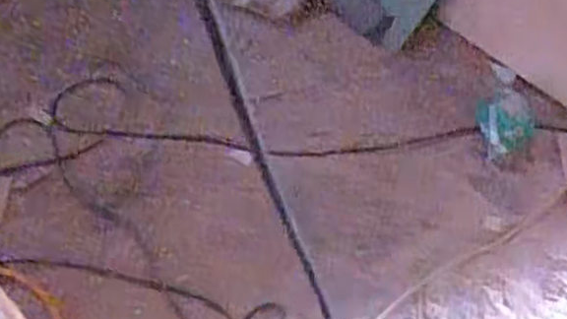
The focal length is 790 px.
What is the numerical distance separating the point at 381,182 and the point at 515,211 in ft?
0.895

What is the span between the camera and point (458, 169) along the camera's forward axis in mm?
1537

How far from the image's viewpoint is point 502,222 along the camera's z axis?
5.022 ft

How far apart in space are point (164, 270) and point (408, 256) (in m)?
0.474

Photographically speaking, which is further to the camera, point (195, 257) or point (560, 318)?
point (195, 257)

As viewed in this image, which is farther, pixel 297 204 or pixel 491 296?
pixel 297 204

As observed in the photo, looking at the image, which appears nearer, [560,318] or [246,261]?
[560,318]

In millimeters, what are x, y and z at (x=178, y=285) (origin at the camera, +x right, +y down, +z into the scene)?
(-195, 238, 1509)

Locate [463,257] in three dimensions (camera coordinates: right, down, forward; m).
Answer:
(0.358, 0.195, 1.534)

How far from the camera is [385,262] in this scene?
1.562 m

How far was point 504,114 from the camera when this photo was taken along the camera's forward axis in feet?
4.916

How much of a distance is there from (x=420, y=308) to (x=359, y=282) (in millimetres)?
167

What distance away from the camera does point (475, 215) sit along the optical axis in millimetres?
1541

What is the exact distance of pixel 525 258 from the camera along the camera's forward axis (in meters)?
1.509

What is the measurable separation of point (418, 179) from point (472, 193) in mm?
112

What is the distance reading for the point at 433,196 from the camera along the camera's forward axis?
1.547m

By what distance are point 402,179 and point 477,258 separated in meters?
0.219

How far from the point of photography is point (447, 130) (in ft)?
4.999

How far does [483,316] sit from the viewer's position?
55.35 inches

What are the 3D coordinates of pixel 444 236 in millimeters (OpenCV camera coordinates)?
(323, 155, 1548)

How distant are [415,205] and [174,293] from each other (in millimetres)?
497
